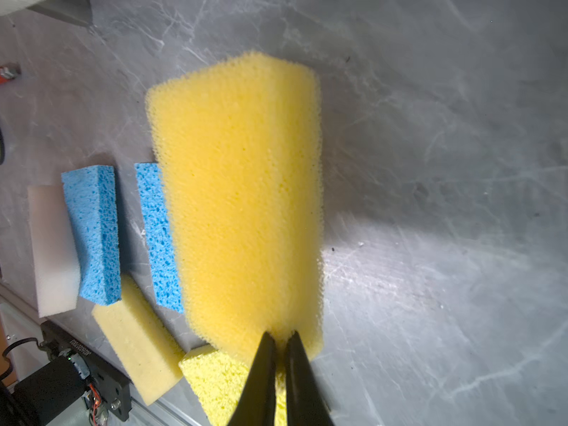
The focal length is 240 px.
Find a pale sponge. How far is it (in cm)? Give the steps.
Location: (55, 255)
Edges: (48, 185), (61, 312)
Size in pixels = sqrt((61 - 48)^2 + (312 - 185)^2) = 128 px
True size ≈ 12.2 cm
Distance from the camera = focal length * true size / size in pixels = 240 * 12.2 / 128 = 22.9 cm
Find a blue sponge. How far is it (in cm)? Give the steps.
Location: (90, 182)
Edges: (87, 167), (106, 304)
Size in pixels = sqrt((106 - 87)^2 + (304 - 167)^2) = 138 px
True size ≈ 11.9 cm
Distance from the camera = focal length * true size / size in pixels = 240 * 11.9 / 138 = 20.7 cm
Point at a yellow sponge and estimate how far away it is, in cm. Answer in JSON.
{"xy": [149, 352], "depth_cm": 23.2}
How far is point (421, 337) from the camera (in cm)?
14.1
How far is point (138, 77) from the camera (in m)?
0.190
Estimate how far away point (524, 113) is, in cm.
10.2
